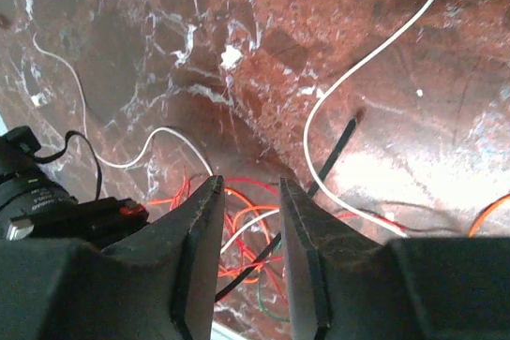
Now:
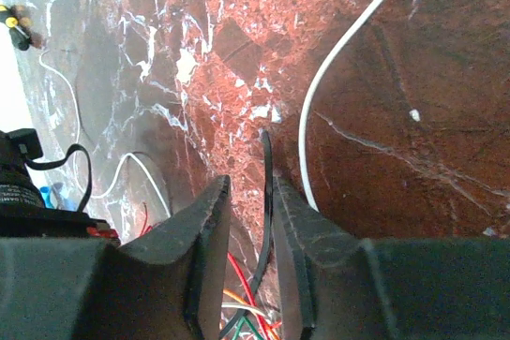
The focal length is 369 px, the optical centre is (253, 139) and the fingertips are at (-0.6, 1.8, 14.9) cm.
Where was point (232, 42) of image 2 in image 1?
[280, 44]
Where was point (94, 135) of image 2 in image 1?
[106, 112]
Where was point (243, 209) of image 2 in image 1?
[290, 156]
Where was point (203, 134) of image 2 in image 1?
[250, 107]
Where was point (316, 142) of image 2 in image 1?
[352, 109]
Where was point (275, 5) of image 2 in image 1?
[320, 23]
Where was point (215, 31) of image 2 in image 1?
[263, 34]
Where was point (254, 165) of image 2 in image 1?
[300, 126]
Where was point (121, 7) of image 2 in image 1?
[149, 5]
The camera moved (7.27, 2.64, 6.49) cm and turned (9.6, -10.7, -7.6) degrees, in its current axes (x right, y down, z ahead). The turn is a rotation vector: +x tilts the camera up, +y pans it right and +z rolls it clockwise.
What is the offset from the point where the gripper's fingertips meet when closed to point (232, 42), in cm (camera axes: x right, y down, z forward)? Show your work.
Same point in image 1: (280, 44)
Lens distortion: small
Corrected for the turn = (280, 44) rotated by (-9.6, 10.7, 7.6) degrees = (358, 115)
Parallax in x = 358 - 232 = 126 px
Pixels from centre = 358 - 253 = 105 px
Depth = (focal length * move right - pixels from centre * move ahead) / parallax = (369 * 7.27 - 105 * 6.49) / 126 = (2682.63 - 681.45) / 126 = 2001.18 / 126 = 15.9 cm
Right of the camera = (x - centre x) * depth / focal length = (232 - 253) * 15.9 / 369 = -0.9 cm
Down from the camera = (y - centre y) * depth / focal length = (42 - 139) * 15.9 / 369 = -4.2 cm
Offset = (right, down, depth) - fingertips = (-0.9, -4.2, 15.9) - (-0.6, 1.8, 14.9) = (-0.3, -6.0, 1.0) cm
Between the fingers? no
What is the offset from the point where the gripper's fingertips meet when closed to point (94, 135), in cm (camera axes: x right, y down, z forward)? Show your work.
Same point in image 1: (106, 112)
Lens distortion: small
Corrected for the turn = (106, 112) rotated by (-9.6, 10.7, 7.6) degrees = (182, 160)
Parallax in x = 182 - 94 = 88 px
Pixels from centre = 182 - 253 = -71 px
Depth = (focal length * move right - pixels from centre * move ahead) / parallax = (369 * 7.27 - (-71) * 6.49) / 88 = (2682.63 - (-460.79)) / 88 = 3143.42 / 88 = 35.7 cm
Right of the camera = (x - centre x) * depth / focal length = (94 - 253) * 35.7 / 369 = -15.4 cm
Down from the camera = (y - centre y) * depth / focal length = (135 - 139) * 35.7 / 369 = -0.4 cm
Offset = (right, down, depth) - fingertips = (-15.4, -0.4, 35.7) - (-0.6, 1.8, 14.9) = (-14.8, -2.2, 20.8) cm
Between the fingers? no
